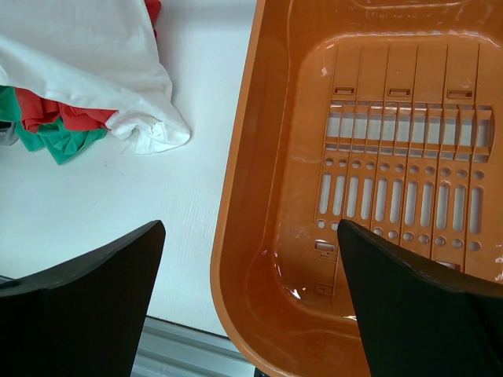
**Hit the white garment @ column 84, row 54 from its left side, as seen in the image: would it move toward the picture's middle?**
yes

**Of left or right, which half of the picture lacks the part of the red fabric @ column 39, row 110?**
right

